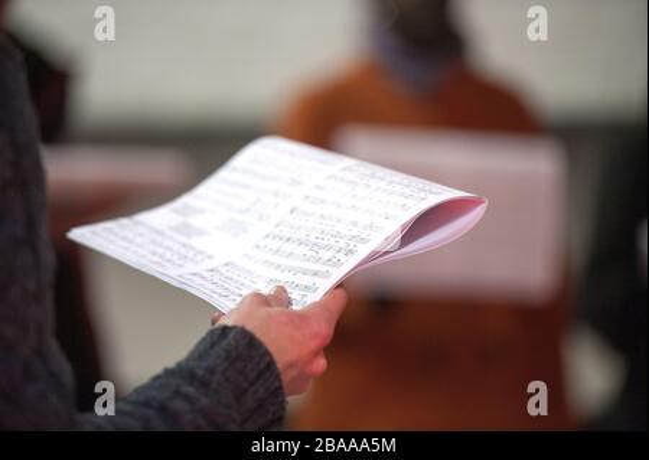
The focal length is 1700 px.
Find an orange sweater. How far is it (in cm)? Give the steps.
Location: (403, 104)
Endpoints: (290, 107), (521, 104)
Size in the image = √((521 − 290)² + (107 − 104)²) = 231 px
Physical size ≈ 42.0 cm
Depth = focal length × physical size ÷ size in the image = 1700 × 42.0 ÷ 231 = 309.1 cm
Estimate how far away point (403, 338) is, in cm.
292.6
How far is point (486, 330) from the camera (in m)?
2.934
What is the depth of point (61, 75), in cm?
272.2
